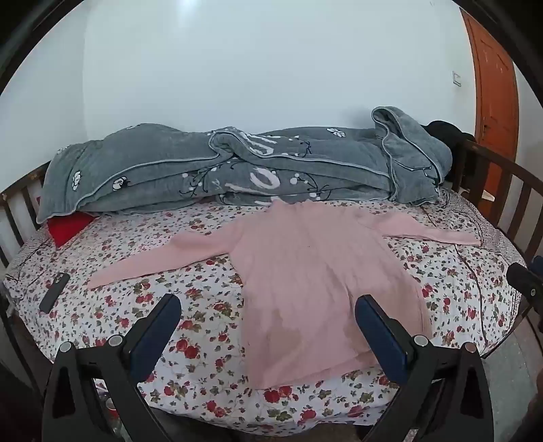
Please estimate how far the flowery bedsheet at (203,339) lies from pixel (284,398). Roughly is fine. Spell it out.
one hundred fifty-five millimetres

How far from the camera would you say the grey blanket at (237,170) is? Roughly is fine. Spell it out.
six hundred forty-four millimetres

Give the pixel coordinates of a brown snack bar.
not in this picture

